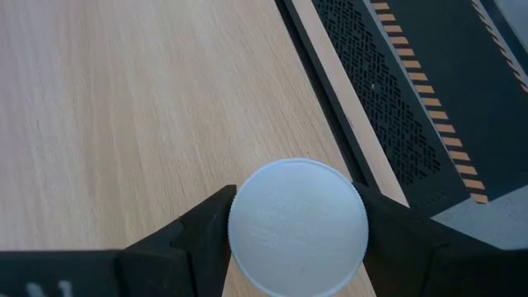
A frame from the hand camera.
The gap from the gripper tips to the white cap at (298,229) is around 1.2 inches.
